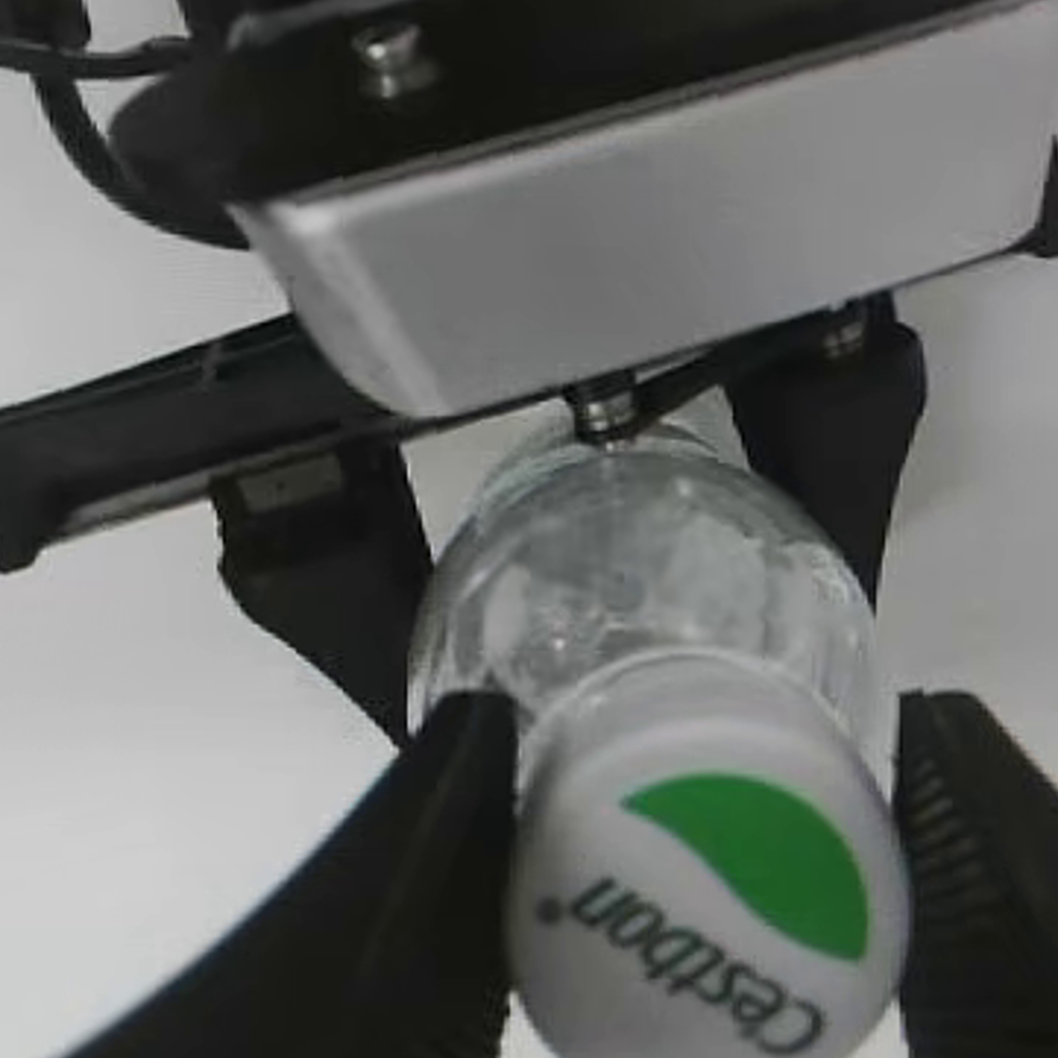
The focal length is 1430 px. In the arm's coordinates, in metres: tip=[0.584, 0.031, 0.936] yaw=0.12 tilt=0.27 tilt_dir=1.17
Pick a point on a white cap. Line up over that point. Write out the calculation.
White cap: at (710, 924)
Spot straight below the gripper: (711, 805)
Gap right in the picture ≈ -0.001 m
Gap up in the picture ≈ -0.004 m
Picture right, in the arm's axes = (cos(yaw), sin(yaw)) = (cos(0.12), sin(0.12)) = (0.993, 0.120)
Picture up, in the arm's axes = (-sin(yaw), cos(yaw)) = (-0.120, 0.993)
Move = gap right * picture right + gap up * picture up = -0.001 * (0.993, 0.120) + (-0.004) * (-0.120, 0.993) = (-0.001, -0.004) m
New position = tip + move = (0.584, 0.031) + (-0.001, -0.004) = (0.583, 0.027) m
Distance to move = sqrt((-0.001)^2 + (-0.004)^2) = 0.004 m
Lined up before the move (within 0.02 m)? 0.004 < 0.02, so yes
